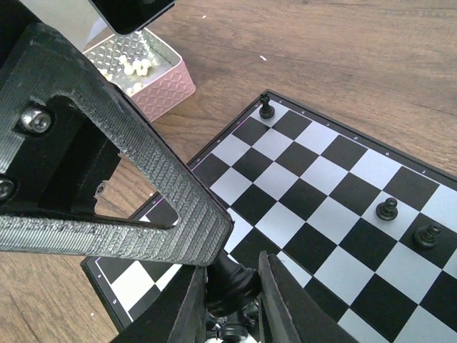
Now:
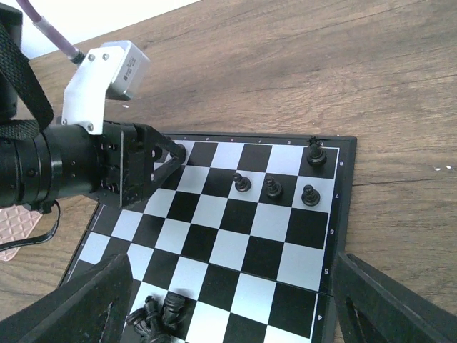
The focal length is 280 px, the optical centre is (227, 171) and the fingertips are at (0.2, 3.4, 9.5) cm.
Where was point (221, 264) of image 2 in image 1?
[327, 285]
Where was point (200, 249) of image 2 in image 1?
[307, 256]
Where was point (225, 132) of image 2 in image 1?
[378, 140]
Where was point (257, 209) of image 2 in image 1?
[394, 247]
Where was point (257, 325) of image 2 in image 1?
out of view
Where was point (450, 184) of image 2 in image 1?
out of view
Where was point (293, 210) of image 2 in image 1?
[442, 273]
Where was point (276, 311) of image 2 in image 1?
out of view
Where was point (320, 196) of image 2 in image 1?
out of view
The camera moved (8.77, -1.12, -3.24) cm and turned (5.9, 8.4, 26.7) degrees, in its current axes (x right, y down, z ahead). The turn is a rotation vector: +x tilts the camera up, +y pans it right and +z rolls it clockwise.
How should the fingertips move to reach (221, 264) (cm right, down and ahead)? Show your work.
In image 1: (327, 285)
Lens distortion: small
Without the rotation = (327, 285) rotated by (-5.9, -8.4, -26.7) degrees = (333, 264)
Parallax in x = 333 - 221 = 112 px
Pixels from centre = 333 - 227 = 106 px
Depth = (focal length * move right - pixels from centre * move ahead) / parallax = (280 * 8.77 - 106 * (-3.24)) / 112 = (2455.6 - (-343.44)) / 112 = 2799.04 / 112 = 25.0 cm
Right of the camera = (x - centre x) * depth / focal length = (221 - 227) * 25.0 / 280 = -0.5 cm
Down from the camera = (y - centre y) * depth / focal length = (264 - 171) * 25.0 / 280 = 8.3 cm
From the fingertips = (right, down, depth) - fingertips = (-0.5, 8.3, 25.0) - (0.2, 3.4, 9.5) = (-0.7, 4.9, 15.5) cm
Between the fingers? no
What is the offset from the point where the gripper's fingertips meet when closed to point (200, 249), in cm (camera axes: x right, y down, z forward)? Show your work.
In image 1: (307, 256)
Lens distortion: small
Without the rotation = (307, 256) rotated by (-5.9, -8.4, -26.7) degrees = (303, 248)
Parallax in x = 303 - 200 = 103 px
Pixels from centre = 303 - 227 = 76 px
Depth = (focal length * move right - pixels from centre * move ahead) / parallax = (280 * 8.77 - 76 * (-3.24)) / 103 = (2455.6 - (-246.24)) / 103 = 2701.84 / 103 = 26.2 cm
Right of the camera = (x - centre x) * depth / focal length = (200 - 227) * 26.2 / 280 = -2.5 cm
Down from the camera = (y - centre y) * depth / focal length = (249 - 171) * 26.2 / 280 = 7.3 cm
From the fingertips = (right, down, depth) - fingertips = (-2.5, 7.3, 26.2) - (0.2, 3.4, 9.5) = (-2.7, 3.9, 16.7) cm
Between the fingers? no
